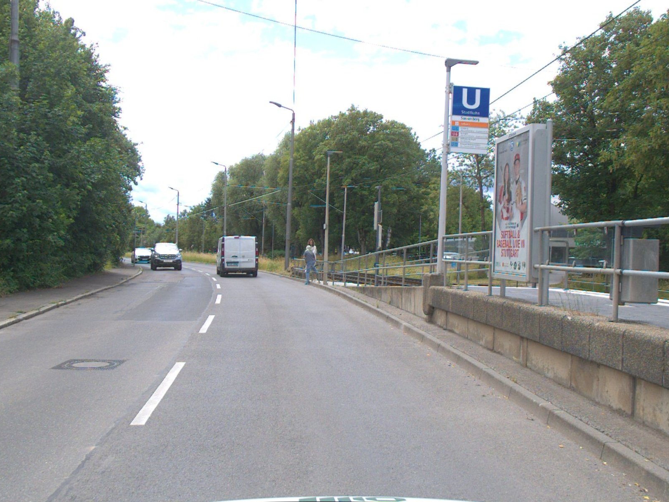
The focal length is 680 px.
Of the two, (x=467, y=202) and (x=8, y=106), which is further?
(x=467, y=202)

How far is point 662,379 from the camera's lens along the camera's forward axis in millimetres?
5171

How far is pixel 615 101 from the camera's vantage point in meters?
36.6

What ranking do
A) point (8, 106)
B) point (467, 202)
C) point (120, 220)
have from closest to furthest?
point (8, 106) → point (120, 220) → point (467, 202)

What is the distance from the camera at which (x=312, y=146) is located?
77.8m

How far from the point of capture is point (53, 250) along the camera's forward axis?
2185 cm

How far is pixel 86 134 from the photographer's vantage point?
2194 centimetres

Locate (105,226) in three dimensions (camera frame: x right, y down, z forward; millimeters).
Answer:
(-9107, -941, 26610)

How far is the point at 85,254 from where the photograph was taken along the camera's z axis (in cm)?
2691

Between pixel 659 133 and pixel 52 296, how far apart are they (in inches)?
951

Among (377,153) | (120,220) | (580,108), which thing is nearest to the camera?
(120,220)

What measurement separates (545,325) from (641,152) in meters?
25.3

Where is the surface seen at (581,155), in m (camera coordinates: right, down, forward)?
(13.91, -5.12, 38.35)

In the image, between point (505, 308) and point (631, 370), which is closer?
point (631, 370)

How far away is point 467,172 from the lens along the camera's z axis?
158 ft

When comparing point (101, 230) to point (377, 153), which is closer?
point (101, 230)

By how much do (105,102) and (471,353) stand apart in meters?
22.9

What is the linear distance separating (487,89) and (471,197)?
37259mm

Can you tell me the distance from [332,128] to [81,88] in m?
46.2

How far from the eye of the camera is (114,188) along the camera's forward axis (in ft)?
84.2

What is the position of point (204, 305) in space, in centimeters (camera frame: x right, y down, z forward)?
(-334, 134, 1724)

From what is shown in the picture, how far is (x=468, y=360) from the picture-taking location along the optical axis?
28.6ft

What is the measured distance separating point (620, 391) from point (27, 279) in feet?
53.9
